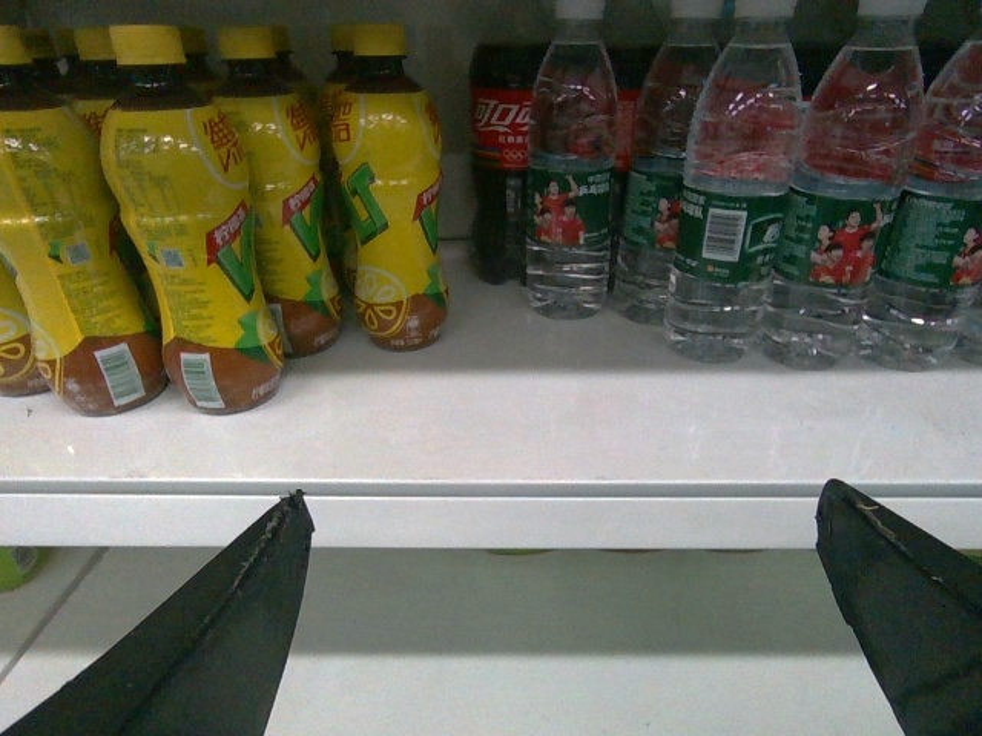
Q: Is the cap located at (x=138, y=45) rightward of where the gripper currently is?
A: no
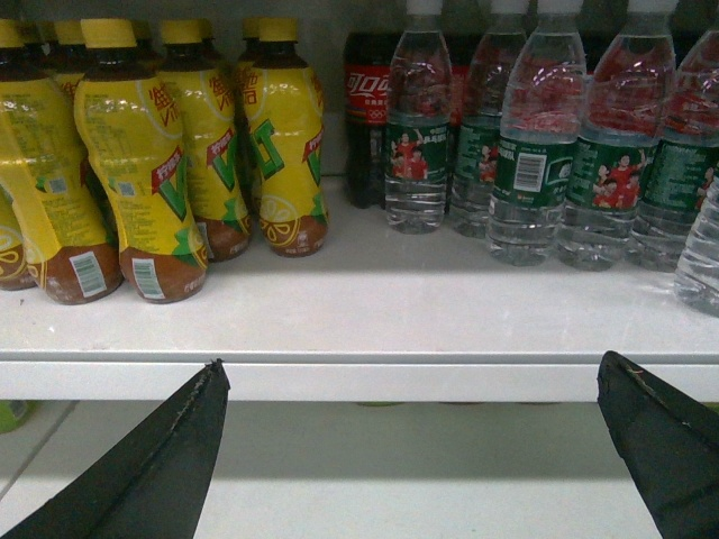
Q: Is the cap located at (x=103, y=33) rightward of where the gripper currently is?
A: no
